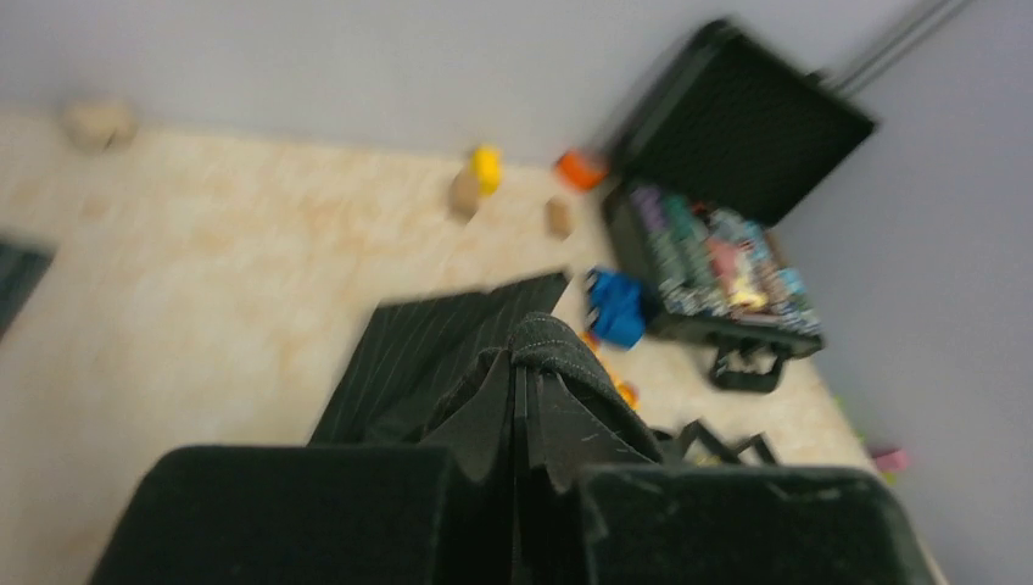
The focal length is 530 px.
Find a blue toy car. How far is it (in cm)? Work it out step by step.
Location: (615, 306)
Edges: (588, 308), (641, 308)
Apparent size = 641 - 588 = 53 px
Real size ≈ 6.1 cm
Distance = focal length × real size / apparent size = 530 × 6.1 / 53 = 61.0 cm
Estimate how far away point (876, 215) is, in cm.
78.4
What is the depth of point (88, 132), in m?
0.380
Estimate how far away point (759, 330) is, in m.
0.659
